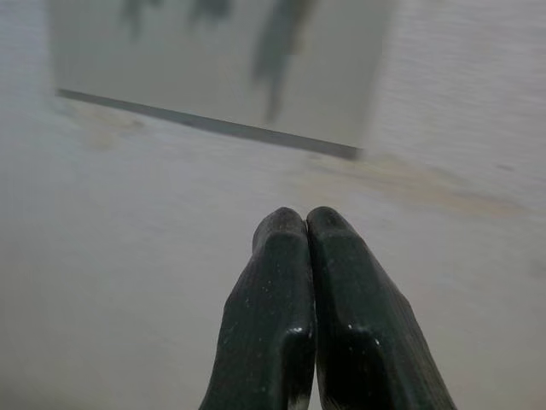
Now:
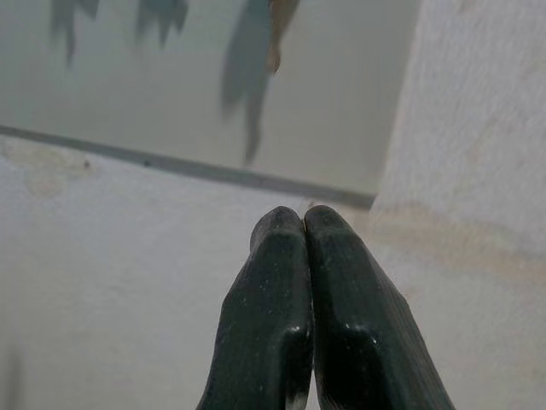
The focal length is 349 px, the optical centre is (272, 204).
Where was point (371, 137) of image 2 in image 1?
[361, 105]
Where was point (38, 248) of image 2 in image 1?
[88, 195]
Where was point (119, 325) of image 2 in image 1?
[152, 262]
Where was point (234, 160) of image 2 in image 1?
[257, 120]
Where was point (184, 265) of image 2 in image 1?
[212, 207]
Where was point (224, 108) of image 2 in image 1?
[254, 81]
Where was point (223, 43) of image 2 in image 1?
[256, 32]
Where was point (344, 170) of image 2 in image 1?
[340, 130]
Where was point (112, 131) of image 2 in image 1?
[162, 97]
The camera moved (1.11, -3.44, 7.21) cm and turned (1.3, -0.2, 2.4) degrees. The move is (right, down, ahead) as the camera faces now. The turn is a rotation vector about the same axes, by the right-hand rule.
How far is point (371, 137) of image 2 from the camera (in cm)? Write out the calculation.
Match in image 1: (361, 105)
Lens distortion: small
Without the rotation = (361, 105) rotated by (-1.3, 0.2, -2.4) degrees = (358, 110)
Parallax in y = 110 - 137 = -27 px
Pixels from centre = 110 - 204 = -94 px
Depth = (focal length * move down - pixels from centre * move ahead) / parallax = (349 * (-3.44) - (-94) * 7.21) / (-27) = (-1200.56 - (-677.74)) / (-27) = -522.82 / (-27) = 19.4 cm
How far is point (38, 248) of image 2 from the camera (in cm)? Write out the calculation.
Match in image 1: (88, 195)
Lens distortion: small
Without the rotation = (88, 195) rotated by (-1.3, 0.2, -2.4) degrees = (90, 211)
Parallax in x = 90 - 38 = 52 px
Pixels from centre = 90 - 272 = -182 px
Depth = (focal length * move right - pixels from centre * move ahead) / parallax = (349 * 1.11 - (-182) * 7.21) / 52 = (387.39 - (-1312.22)) / 52 = 1699.61 / 52 = 32.7 cm
